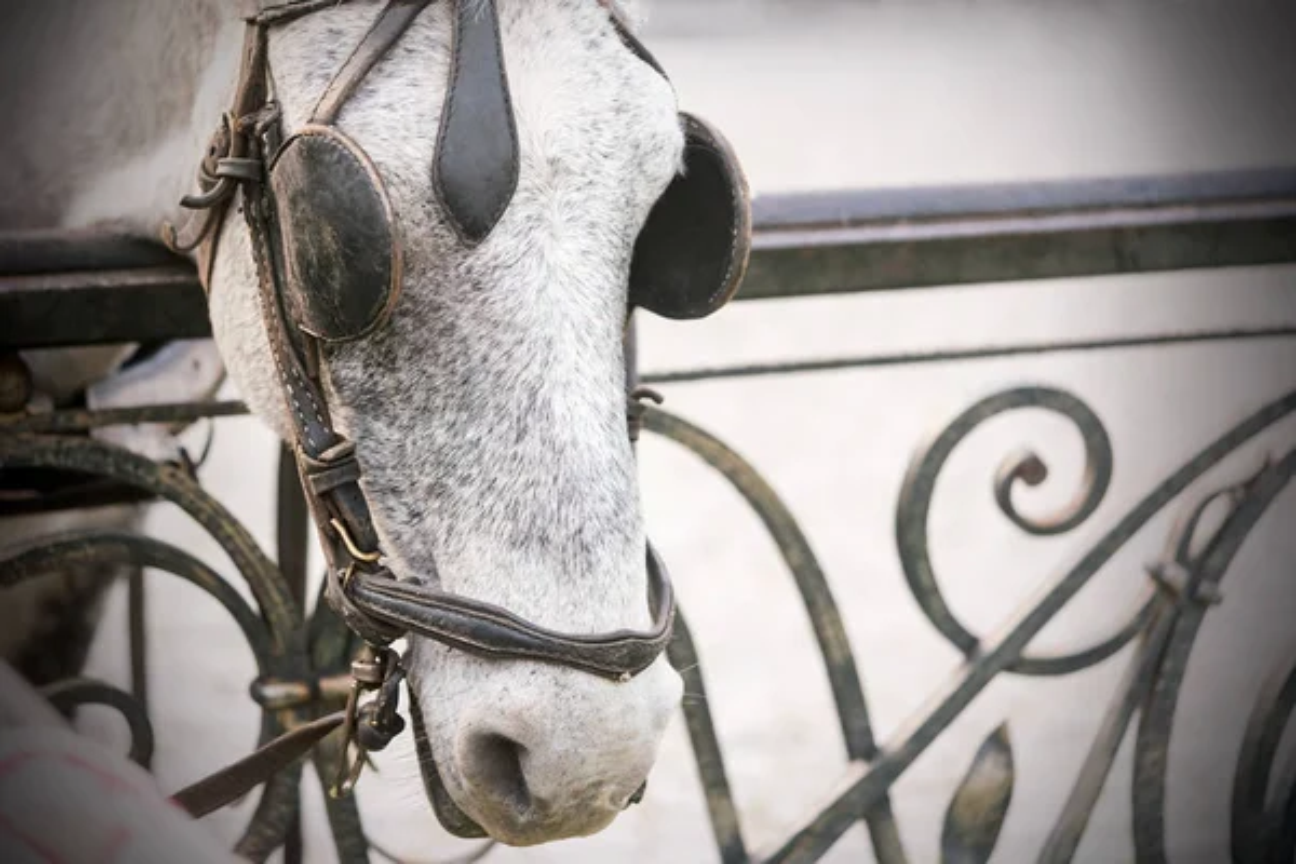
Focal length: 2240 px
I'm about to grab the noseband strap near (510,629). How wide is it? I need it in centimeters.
2.8 centimeters

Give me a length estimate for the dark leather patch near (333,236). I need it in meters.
0.128 meters

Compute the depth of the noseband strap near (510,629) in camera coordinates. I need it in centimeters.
130.5 centimeters

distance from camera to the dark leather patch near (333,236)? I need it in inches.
51.8 inches

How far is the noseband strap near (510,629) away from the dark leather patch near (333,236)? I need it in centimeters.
25.3 centimeters

